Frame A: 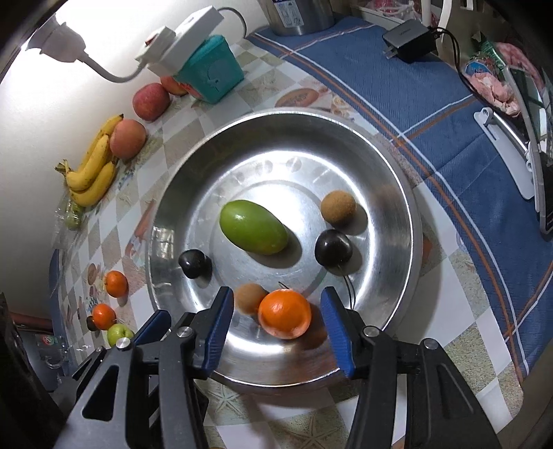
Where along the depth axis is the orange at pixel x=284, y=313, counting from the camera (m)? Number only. 0.128
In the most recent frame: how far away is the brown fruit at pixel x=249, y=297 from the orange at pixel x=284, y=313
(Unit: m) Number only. 0.034
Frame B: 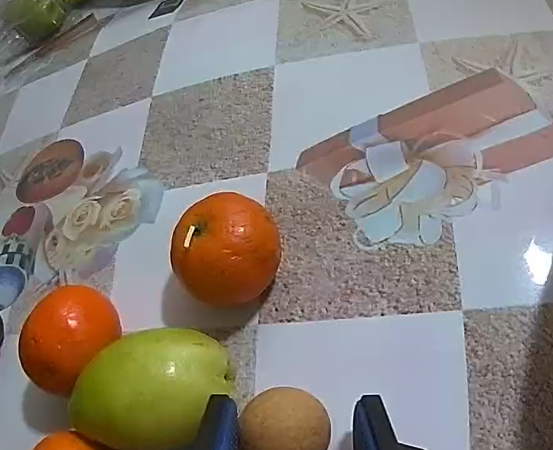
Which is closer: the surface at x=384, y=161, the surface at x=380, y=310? surface at x=380, y=310
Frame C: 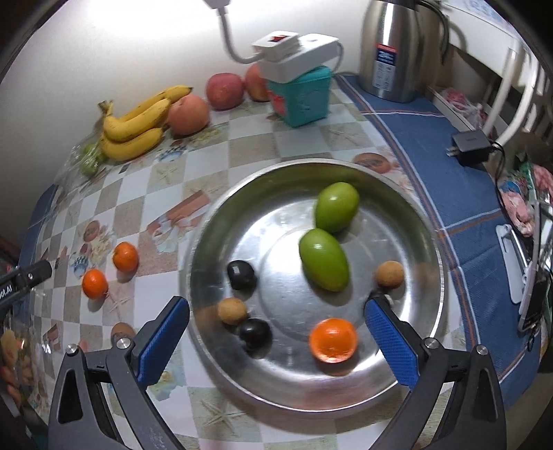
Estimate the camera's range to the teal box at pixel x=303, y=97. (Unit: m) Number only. 0.236
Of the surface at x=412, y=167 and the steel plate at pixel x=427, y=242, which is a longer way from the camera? surface at x=412, y=167
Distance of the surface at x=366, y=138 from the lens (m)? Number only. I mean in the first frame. 0.134
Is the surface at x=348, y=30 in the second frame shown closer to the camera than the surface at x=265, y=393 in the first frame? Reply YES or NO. NO
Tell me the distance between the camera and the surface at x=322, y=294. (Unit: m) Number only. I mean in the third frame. 0.183
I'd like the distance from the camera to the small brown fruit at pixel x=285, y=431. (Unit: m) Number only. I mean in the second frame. 0.116
